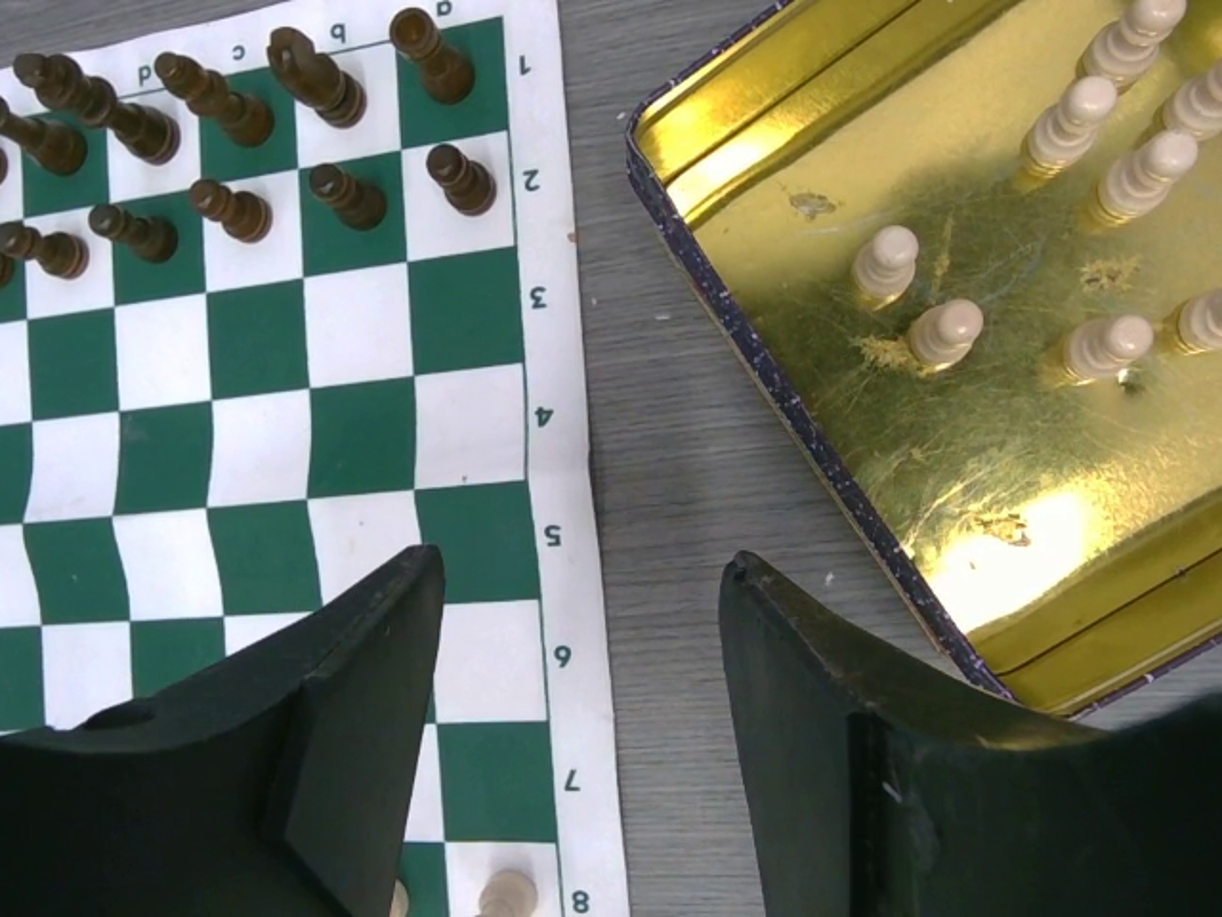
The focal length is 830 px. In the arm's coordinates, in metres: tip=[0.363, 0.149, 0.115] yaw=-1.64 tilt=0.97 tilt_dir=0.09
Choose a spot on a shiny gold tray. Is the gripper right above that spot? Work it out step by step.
Shiny gold tray: pixel (1104, 516)
Going straight down, the gripper lands at: (654, 555)
Offset right in the picture ≈ 0.122 m
Offset up in the picture ≈ 0.010 m
Picture right, in the arm's axes = (cos(yaw), sin(yaw)) = (cos(-1.64), sin(-1.64)) = (-0.069, -0.998)
Picture up, in the arm's axes = (-sin(yaw), cos(yaw)) = (0.998, -0.069)
Move = offset right × picture right + offset up × picture up = 0.122 × (-0.069, -0.998) + 0.010 × (0.998, -0.069) = (0.002, -0.122) m
Target = tip + move = (0.363, 0.149) + (0.002, -0.122) = (0.365, 0.027) m
Length of the move = √(0.002² + (-0.122)²) = 0.122 m
Lined up (within 0.02 m)? 0.122 ≥ 0.02, so no
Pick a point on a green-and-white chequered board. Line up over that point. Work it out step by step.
Green-and-white chequered board: pixel (121, 453)
Going straight down, the gripper lands at: (654, 555)
Offset right in the picture ≈ -0.185 m
Offset up in the picture ≈ 0.034 m
Picture right, in the arm's axes = (cos(yaw), sin(yaw)) = (cos(-1.64), sin(-1.64)) = (-0.069, -0.998)
Picture up, in the arm's axes = (-sin(yaw), cos(yaw)) = (0.998, -0.069)
Move = offset right × picture right + offset up × picture up = -0.185 × (-0.069, -0.998) + 0.034 × (0.998, -0.069) = (0.047, 0.182) m
Target = tip + move = (0.363, 0.149) + (0.047, 0.182) = (0.410, 0.331) m
Length of the move = √(0.047² + 0.182²) = 0.188 m
Lined up to begin with (within 0.02 m)? 0.188 ≥ 0.02, so no
